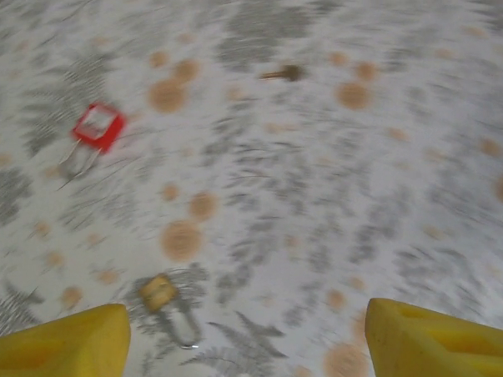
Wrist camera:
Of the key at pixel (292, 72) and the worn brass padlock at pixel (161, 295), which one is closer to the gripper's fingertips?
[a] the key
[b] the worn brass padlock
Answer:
b
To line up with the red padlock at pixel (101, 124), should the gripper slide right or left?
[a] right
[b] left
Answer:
b
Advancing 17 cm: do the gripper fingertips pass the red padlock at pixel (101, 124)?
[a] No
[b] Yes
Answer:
a
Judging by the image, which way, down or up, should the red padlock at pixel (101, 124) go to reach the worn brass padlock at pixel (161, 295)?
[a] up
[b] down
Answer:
b
